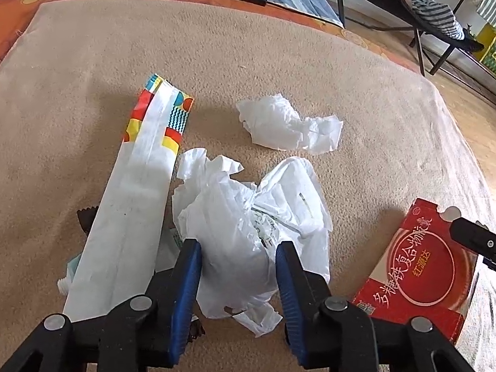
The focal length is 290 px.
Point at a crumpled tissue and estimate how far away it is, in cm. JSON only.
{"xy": [286, 124], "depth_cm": 20.8}
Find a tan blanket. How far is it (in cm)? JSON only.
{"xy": [56, 103], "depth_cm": 19.9}
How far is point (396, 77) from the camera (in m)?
0.40
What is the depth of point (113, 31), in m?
0.26
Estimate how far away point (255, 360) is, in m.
0.14
